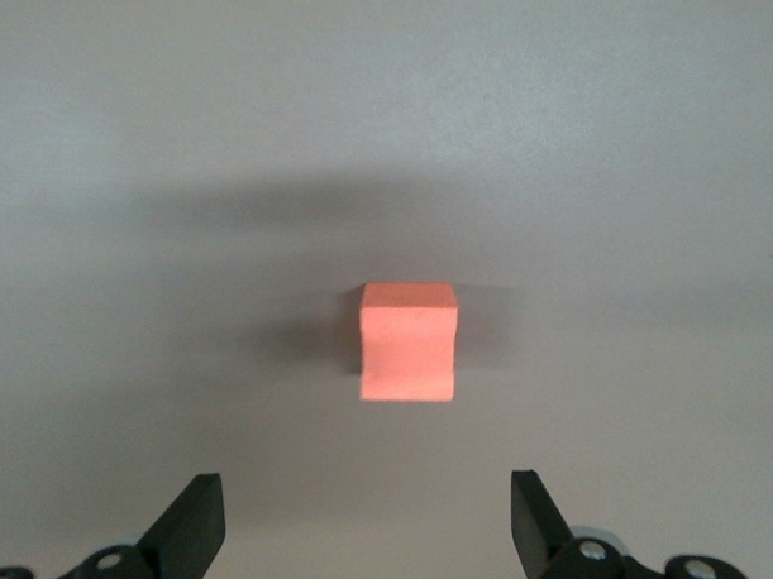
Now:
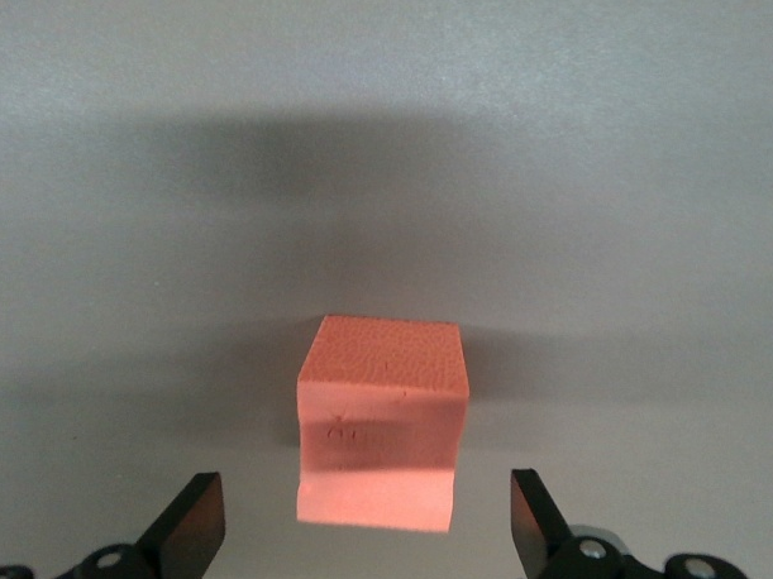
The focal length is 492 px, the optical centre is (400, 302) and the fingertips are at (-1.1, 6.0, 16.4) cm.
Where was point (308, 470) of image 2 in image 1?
[368, 363]
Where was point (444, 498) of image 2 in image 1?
[447, 381]
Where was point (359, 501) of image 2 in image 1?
[397, 387]
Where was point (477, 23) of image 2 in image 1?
[453, 106]
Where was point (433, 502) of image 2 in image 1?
[440, 383]
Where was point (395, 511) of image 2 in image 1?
[418, 388]
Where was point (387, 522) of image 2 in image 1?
[415, 396]
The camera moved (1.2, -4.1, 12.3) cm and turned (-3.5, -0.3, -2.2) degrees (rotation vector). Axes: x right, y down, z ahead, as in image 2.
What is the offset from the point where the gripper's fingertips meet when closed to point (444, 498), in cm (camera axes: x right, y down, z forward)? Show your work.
Match in image 1: (447, 381)
Lens distortion: small
With the camera's turn undone = (447, 381) rotated by (3.5, 0.3, 2.2) degrees = (447, 352)
Shift in y = 352 − 498 = -146 px
Pixels from centre = 352 − 302 = 50 px
Depth = (focal length × move down − pixels from centre × move ahead) / shift = (492 × (-4.1) − 50 × 12.3) / (-146) = (-2017.2 − 615) / (-146) = -2632.2 / (-146) = 18.0 cm
Right of the camera = (x − centre x) × depth / focal length = (444 − 400) × 18.0 / 492 = 1.6 cm
Down from the camera = (y − centre y) × depth / focal length = (498 − 302) × 18.0 / 492 = 7.2 cm
From the fingertips = (right, down, depth) − fingertips = (1.6, 7.2, 18.0) − (-1.1, 6.0, 16.4) = (2.7, 1.2, 1.6) cm
Between the fingers? no
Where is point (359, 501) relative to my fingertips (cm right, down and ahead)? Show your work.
Match in image 1: (397, 387)
Lens distortion: small
With the camera's turn undone = (397, 387) rotated by (3.5, 0.3, 2.2) degrees = (397, 356)
Shift in y = 356 − 501 = -145 px
Pixels from centre = 356 − 302 = 54 px
Depth = (focal length × move down − pixels from centre × move ahead) / shift = (492 × (-4.1) − 54 × 12.3) / (-145) = (-2017.2 − 664.2) / (-145) = -2681.4 / (-145) = 18.5 cm
Right of the camera = (x − centre x) × depth / focal length = (359 − 400) × 18.5 / 492 = -1.5 cm
Down from the camera = (y − centre y) × depth / focal length = (501 − 302) × 18.5 / 492 = 7.5 cm
From the fingertips = (right, down, depth) − fingertips = (-1.5, 7.5, 18.5) − (-1.1, 6.0, 16.4) = (-0.4, 1.5, 2.1) cm
Between the fingers? no
